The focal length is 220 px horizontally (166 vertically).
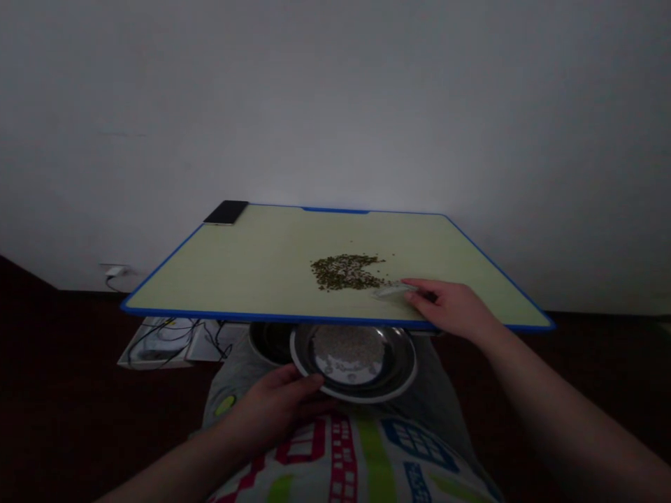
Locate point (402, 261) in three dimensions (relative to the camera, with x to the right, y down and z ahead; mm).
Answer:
(133, 27, 457)

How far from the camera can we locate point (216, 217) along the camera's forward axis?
52.4cm

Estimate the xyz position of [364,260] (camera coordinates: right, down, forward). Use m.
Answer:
(0.055, 0.025, 0.441)

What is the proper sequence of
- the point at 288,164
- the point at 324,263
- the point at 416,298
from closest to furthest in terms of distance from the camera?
1. the point at 416,298
2. the point at 324,263
3. the point at 288,164

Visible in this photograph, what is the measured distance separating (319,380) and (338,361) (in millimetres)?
85

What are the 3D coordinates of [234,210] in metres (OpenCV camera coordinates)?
(-0.260, -0.140, 0.557)

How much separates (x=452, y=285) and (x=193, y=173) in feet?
2.67

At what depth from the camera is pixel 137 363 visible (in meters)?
0.71

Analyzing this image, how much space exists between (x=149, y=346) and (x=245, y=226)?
81.7 cm

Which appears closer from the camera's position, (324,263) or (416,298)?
(416,298)

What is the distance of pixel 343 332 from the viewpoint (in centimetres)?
37.3

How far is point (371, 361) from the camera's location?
1.109 feet

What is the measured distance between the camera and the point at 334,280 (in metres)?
0.38

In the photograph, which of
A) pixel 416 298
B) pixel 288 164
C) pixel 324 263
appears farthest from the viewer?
pixel 288 164

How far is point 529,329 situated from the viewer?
36.1cm

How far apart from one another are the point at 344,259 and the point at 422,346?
27.9 cm

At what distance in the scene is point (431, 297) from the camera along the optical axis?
32.2 cm

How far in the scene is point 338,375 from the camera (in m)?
0.31

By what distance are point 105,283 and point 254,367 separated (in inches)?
35.53

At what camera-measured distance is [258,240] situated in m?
0.47

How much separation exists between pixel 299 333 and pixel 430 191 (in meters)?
0.58
